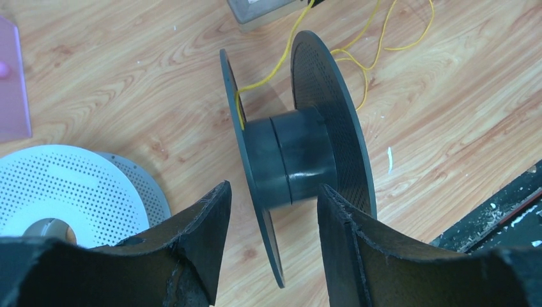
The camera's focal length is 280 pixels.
To tow the pink box at 16,129 toward the nearer side edge of the picture, do you pull it right?
No
If you push the pink box at 16,129 toward the centre of the photo, on which side of it are you, right or left?
Left
